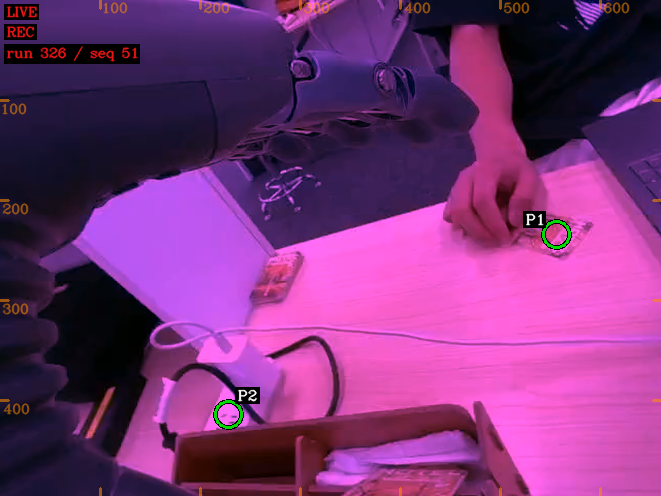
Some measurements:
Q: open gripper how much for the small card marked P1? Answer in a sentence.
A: I'd estimate 6.0 centimeters.
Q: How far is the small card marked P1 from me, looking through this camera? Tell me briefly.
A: Approximately 41.9 centimeters.
